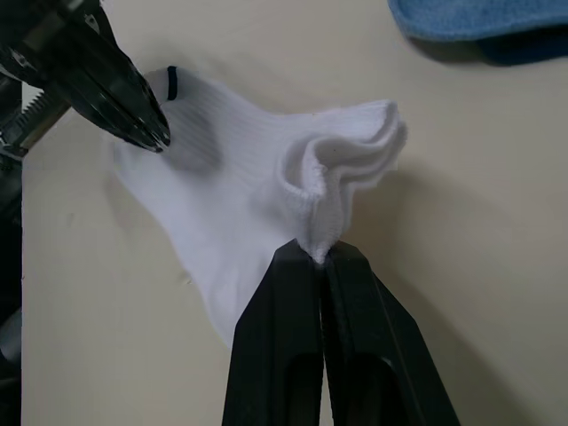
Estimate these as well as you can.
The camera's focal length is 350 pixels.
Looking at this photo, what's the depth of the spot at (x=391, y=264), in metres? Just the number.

0.120

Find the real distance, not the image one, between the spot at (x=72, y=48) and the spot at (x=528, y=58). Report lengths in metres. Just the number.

0.193

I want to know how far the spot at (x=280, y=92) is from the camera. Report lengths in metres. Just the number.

0.191

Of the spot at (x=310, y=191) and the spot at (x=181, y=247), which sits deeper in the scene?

spot at (x=181, y=247)

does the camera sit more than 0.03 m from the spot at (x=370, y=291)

yep

